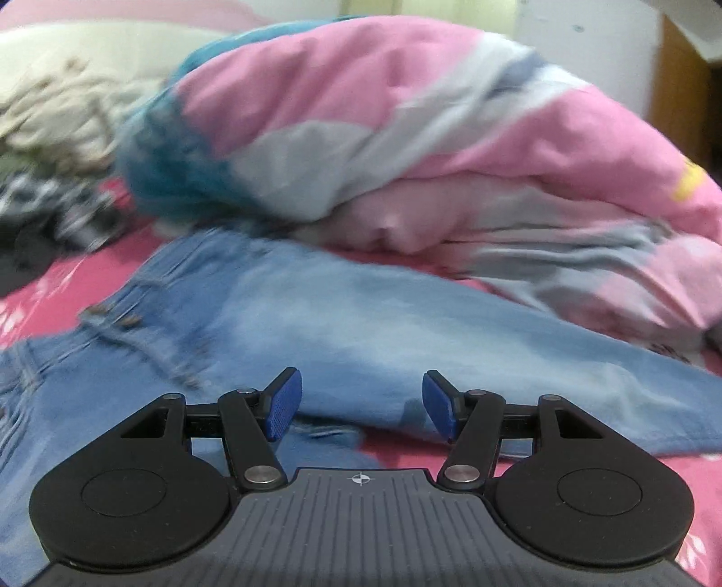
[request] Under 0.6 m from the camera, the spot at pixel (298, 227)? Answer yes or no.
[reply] yes
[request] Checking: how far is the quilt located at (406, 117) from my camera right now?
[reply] about 0.249 m
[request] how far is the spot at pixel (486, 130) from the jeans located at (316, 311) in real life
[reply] about 0.217 m
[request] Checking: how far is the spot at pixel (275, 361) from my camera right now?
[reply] about 0.191 m
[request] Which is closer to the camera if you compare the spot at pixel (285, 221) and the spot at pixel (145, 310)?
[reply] the spot at pixel (145, 310)
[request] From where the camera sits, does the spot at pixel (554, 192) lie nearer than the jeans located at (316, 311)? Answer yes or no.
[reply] no
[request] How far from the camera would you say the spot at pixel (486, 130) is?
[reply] about 0.263 m
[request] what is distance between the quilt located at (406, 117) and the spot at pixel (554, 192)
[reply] about 0.182 m
